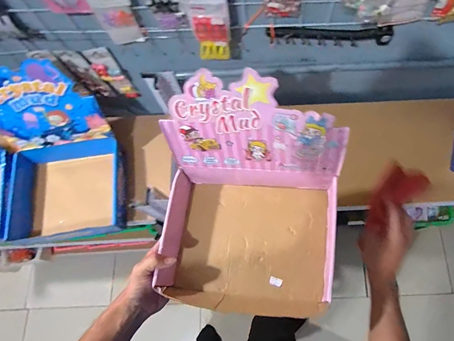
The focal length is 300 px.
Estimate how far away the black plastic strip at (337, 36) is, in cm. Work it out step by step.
Opposite edges: (266, 35), (394, 35)
True size ≈ 26.4 cm
Size in the image = 394 - 266 = 128 px
Distance from the camera = focal length × true size / size in the image = 300 × 26.4 / 128 = 61.9 cm
